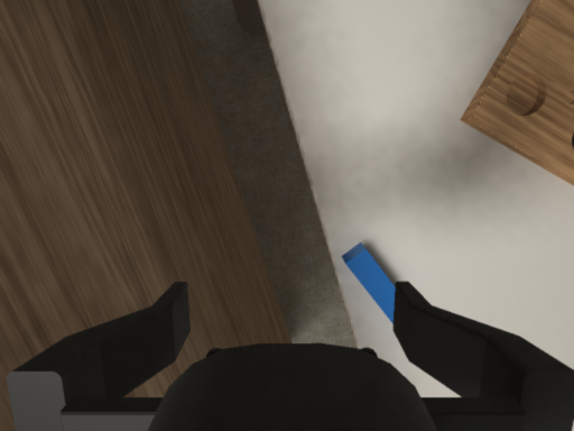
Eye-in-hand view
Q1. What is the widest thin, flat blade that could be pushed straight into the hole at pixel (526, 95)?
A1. ~3.5 cm.

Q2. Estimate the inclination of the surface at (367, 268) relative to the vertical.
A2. ~90°.

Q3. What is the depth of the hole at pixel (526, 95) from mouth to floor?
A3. ~1.2 cm.

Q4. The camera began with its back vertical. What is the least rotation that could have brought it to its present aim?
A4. ~76°.

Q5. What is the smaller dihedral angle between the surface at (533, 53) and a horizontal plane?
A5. ~0°.

